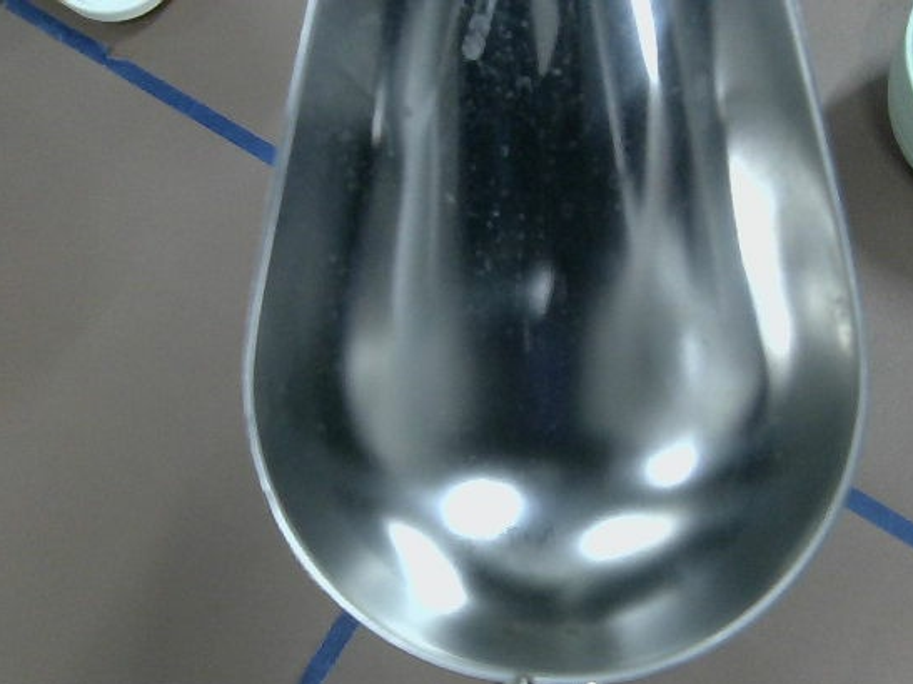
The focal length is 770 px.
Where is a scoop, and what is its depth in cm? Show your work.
Position in the image: (554, 349)
Edge pixels: (246, 400), (860, 400)
Apparent span = 860 - 246 = 614 px
Physical span ≈ 8.5 cm
Depth = focal length * physical span / apparent span = 770 * 8.5 / 614 = 10.7 cm
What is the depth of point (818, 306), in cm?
11.0
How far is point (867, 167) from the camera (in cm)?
38.4
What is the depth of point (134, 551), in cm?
34.2
